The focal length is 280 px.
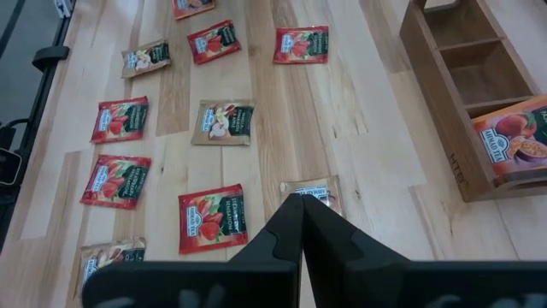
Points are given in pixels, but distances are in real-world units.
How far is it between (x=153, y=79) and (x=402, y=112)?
345mm

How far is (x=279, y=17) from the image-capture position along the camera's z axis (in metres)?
0.42

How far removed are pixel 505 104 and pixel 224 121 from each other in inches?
11.72

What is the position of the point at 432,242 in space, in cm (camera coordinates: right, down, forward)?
(15.1, 8.3, 26.6)

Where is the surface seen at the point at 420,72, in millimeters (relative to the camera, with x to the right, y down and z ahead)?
(176, -101, 335)

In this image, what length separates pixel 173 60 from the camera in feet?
1.37

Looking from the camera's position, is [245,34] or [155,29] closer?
[245,34]

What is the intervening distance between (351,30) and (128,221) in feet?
1.26

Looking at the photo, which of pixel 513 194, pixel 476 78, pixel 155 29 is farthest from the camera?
pixel 155 29

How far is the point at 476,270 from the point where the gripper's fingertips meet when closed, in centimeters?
7.5

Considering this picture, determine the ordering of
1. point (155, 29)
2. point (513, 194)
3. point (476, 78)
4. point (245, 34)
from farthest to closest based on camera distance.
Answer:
point (155, 29) > point (245, 34) > point (476, 78) > point (513, 194)

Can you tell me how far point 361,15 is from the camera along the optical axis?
1.321 feet

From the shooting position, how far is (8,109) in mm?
423

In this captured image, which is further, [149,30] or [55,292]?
[149,30]

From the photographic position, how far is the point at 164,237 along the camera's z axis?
1.001 ft

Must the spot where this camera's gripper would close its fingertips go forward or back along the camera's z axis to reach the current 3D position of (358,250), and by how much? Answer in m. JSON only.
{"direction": "back", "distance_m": 0.046}

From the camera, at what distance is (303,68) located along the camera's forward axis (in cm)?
37.7

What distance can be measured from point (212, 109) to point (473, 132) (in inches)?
11.42

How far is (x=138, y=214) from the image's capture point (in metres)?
0.32

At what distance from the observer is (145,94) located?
1.303 ft

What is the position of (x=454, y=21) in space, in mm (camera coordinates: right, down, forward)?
(229, -171, 351)

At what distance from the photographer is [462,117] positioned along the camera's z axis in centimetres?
26.4

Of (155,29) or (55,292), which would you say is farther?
(155,29)

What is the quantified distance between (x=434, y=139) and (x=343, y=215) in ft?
0.45

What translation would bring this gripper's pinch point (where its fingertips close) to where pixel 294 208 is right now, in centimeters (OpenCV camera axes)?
(-0.4, -0.1, -1.8)

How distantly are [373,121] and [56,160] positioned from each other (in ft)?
1.36

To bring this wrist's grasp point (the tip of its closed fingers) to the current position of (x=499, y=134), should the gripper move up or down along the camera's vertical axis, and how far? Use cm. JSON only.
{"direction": "up", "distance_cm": 3.8}
